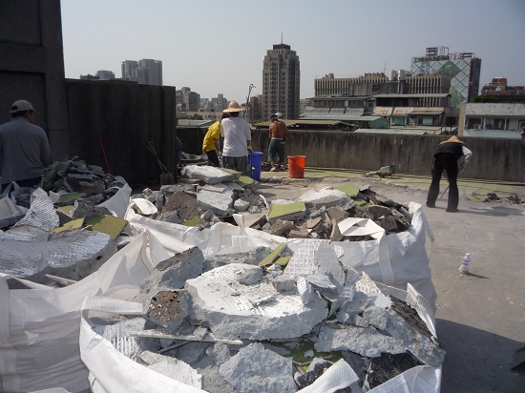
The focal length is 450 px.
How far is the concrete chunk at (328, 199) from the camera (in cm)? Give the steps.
Edge pixels: (296, 200), (351, 199)
True size ≈ 38.7 cm
Size in the image = √((351 - 296)² + (200 - 199)²) = 55 px
Depth = focal length · true size / size in the image = 450 · 38.7 / 55 = 316.6 cm
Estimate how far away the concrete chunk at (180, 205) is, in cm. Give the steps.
Edge pixels: (161, 210), (199, 210)
True size ≈ 25.8 cm
Size in the image = 199 - 161 = 38 px
Depth = focal length · true size / size in the image = 450 · 25.8 / 38 = 305.5 cm
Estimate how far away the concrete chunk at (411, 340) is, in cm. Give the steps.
Edge pixels: (387, 318), (442, 362)
True size ≈ 20.4 cm
Size in the image = √((442 - 387)² + (362 - 318)²) = 70 px
Depth = focal length · true size / size in the image = 450 · 20.4 / 70 = 131.1 cm
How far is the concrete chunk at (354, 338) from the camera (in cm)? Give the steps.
Edge pixels: (317, 338), (405, 347)
True size ≈ 28.6 cm
Size in the image = √((405 - 317)² + (347 - 338)²) = 88 px
Depth = focal length · true size / size in the image = 450 · 28.6 / 88 = 146.2 cm
